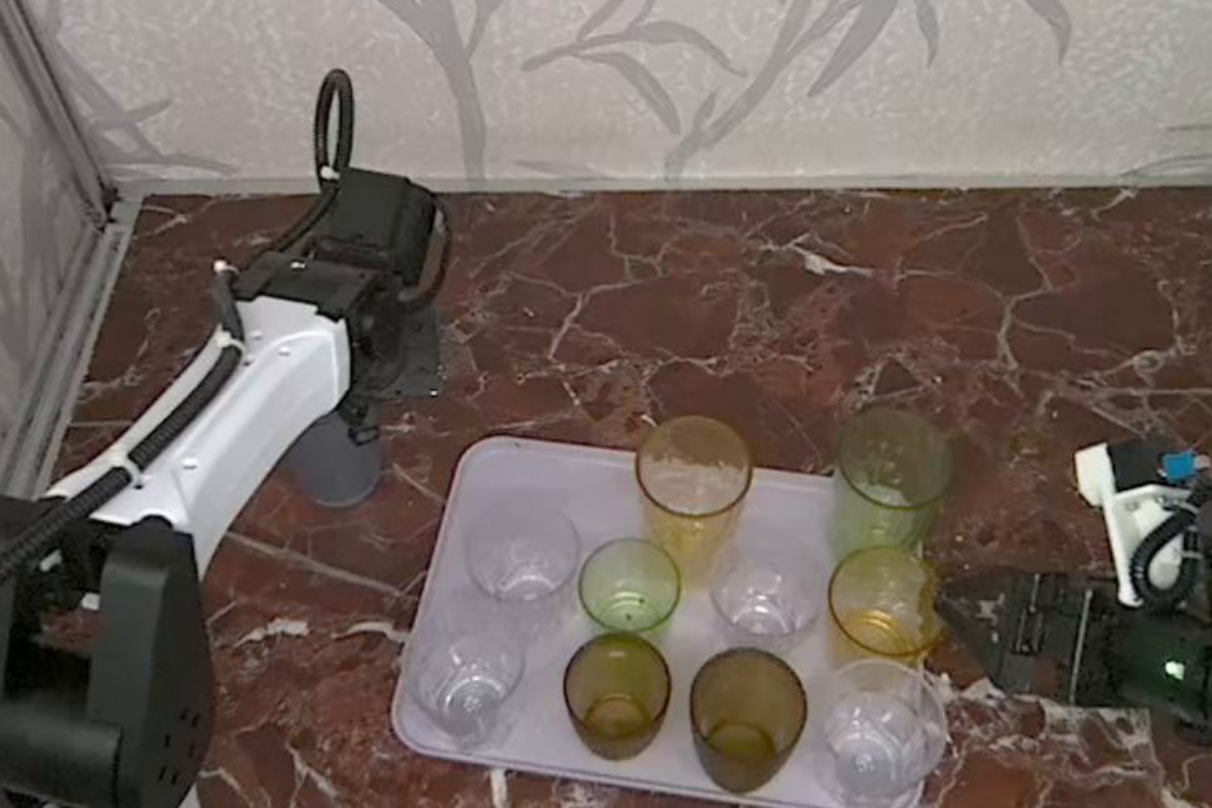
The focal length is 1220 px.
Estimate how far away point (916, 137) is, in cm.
124.5
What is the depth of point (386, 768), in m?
0.87
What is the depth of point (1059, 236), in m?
1.21
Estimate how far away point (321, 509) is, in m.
1.01
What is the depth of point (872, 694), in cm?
85.7
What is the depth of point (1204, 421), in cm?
107.0
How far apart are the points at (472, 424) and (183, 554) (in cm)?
57.4
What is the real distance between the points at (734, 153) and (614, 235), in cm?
15.9
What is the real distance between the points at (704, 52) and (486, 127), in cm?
23.4
